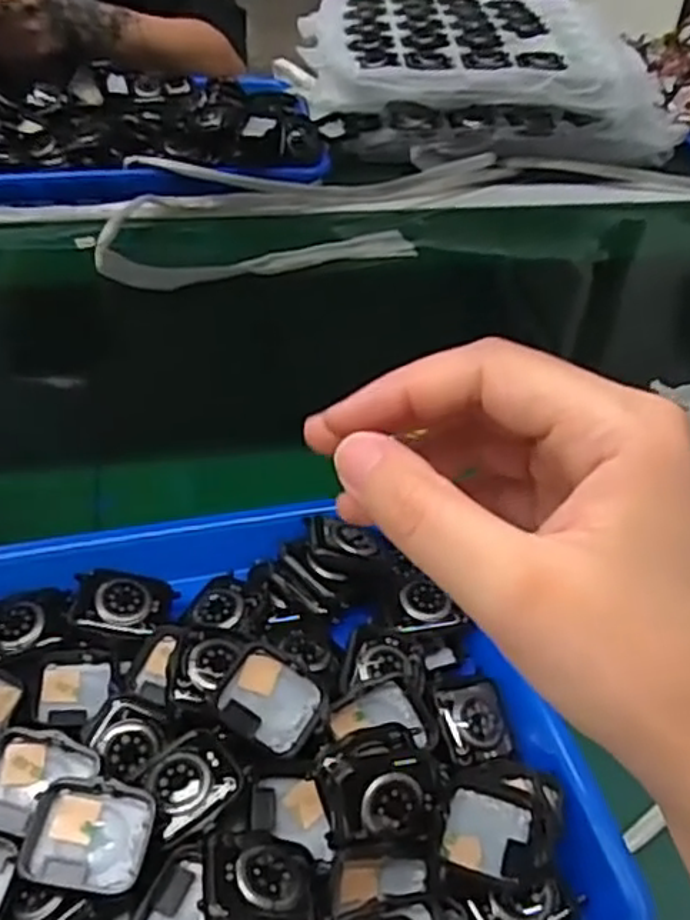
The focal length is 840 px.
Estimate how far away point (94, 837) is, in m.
0.290
